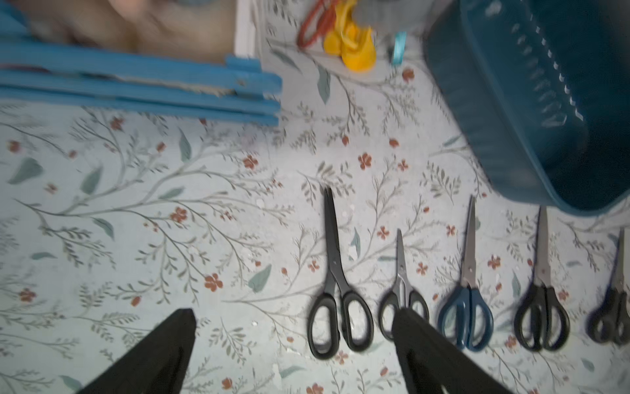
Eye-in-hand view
To center on the dark-blue-handled scissors at [464, 300], the arm must translate right.
Measured along the approach axis, the fingertips are short of the dark-blue-handled scissors at [464, 300] by eleven centimetres.
